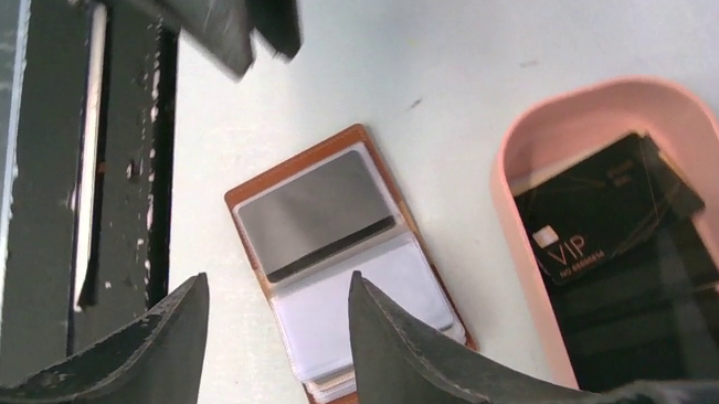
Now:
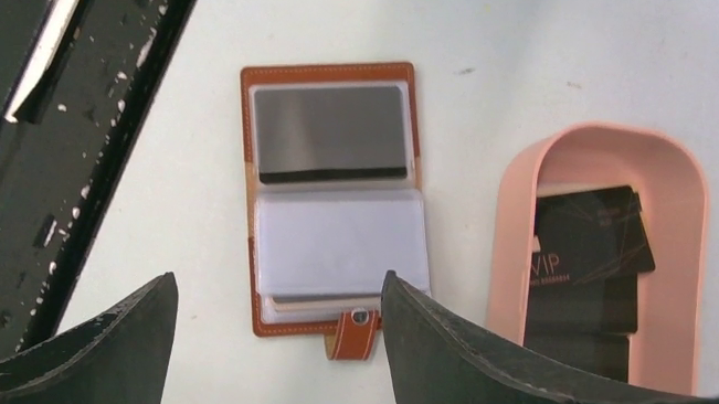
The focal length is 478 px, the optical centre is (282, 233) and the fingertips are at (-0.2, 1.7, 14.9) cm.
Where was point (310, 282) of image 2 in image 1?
[335, 356]
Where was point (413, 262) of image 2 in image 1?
[430, 302]
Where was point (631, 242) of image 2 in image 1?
[661, 188]
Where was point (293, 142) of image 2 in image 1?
[285, 237]
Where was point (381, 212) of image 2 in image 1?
[383, 265]
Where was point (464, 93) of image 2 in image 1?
[423, 123]
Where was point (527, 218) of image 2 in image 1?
[513, 218]
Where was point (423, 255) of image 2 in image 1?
[436, 291]
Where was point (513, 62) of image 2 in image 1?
[457, 73]
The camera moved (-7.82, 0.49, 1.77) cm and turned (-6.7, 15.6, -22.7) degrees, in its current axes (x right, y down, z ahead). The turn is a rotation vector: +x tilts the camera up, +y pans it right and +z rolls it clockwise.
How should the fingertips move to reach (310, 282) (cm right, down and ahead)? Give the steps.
In image 1: (335, 356)
Lens distortion: small
Without the rotation = (335, 356) rotated by (6.7, -15.6, 22.7) degrees = (167, 286)
Disparity in x = 167 - 310 = -143 px
Pixels from centre = 167 - 282 = -115 px
Depth = (focal length * move right - pixels from centre * move ahead) / disparity = (478 * (-7.82) - (-115) * 1.77) / (-143) = (-3737.96 - (-203.55)) / (-143) = -3534.41 / (-143) = 24.7 cm
Right of the camera = (x - centre x) * depth / focal length = (310 - 282) * 24.7 / 478 = 1.4 cm
Down from the camera = (y - centre y) * depth / focal length = (282 - 233) * 24.7 / 478 = 2.5 cm
Offset = (right, down, depth) - fingertips = (1.4, 2.5, 24.7) - (-0.2, 1.7, 14.9) = (1.6, 0.8, 9.8) cm
Between the fingers? no
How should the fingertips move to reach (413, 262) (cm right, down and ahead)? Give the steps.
In image 1: (430, 302)
Lens distortion: small
Without the rotation = (430, 302) rotated by (6.7, -15.6, 22.7) degrees = (272, 269)
Disparity in x = 272 - 413 = -141 px
Pixels from centre = 272 - 282 = -10 px
Depth = (focal length * move right - pixels from centre * move ahead) / disparity = (478 * (-7.82) - (-10) * 1.77) / (-141) = (-3737.96 - (-17.7)) / (-141) = -3720.26 / (-141) = 26.4 cm
Right of the camera = (x - centre x) * depth / focal length = (413 - 282) * 26.4 / 478 = 7.2 cm
Down from the camera = (y - centre y) * depth / focal length = (262 - 233) * 26.4 / 478 = 1.6 cm
Offset = (right, down, depth) - fingertips = (7.2, 1.6, 26.4) - (-0.2, 1.7, 14.9) = (7.4, -0.1, 11.5) cm
Between the fingers? no
